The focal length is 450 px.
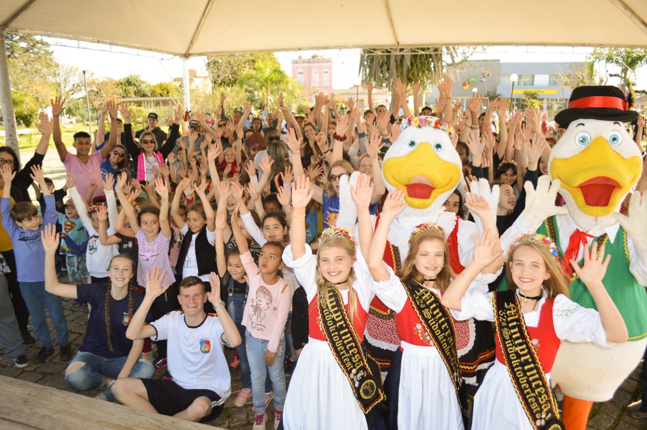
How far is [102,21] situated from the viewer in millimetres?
5832

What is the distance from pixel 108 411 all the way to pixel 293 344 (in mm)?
1417

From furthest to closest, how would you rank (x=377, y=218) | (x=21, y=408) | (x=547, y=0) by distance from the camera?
(x=547, y=0) → (x=377, y=218) → (x=21, y=408)

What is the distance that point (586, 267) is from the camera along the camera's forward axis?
6.92ft

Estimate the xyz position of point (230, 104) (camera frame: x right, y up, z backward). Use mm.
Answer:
(-4999, 5978, -24031)

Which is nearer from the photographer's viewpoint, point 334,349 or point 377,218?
point 334,349

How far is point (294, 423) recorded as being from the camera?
2.49m

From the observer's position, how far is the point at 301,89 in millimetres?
37125

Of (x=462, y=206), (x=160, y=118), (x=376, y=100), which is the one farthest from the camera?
(x=376, y=100)

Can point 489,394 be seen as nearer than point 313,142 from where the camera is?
Yes

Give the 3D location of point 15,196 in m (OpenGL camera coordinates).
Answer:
(-3.06, 0.18, -4.42)

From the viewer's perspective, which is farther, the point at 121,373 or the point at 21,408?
the point at 121,373

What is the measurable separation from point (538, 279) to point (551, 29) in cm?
501

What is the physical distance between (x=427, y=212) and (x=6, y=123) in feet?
19.8

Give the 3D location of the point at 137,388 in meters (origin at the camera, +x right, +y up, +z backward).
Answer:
(-1.32, -1.23, -3.14)

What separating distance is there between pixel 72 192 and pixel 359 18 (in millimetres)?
4260

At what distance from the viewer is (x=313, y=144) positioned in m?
6.41

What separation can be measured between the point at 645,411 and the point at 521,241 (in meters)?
2.01

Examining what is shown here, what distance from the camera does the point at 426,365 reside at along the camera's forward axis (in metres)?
2.47

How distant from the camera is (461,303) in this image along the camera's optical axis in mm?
2365

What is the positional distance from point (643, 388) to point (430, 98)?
57071mm

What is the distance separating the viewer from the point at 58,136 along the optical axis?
5102 mm

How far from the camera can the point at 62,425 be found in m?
2.17
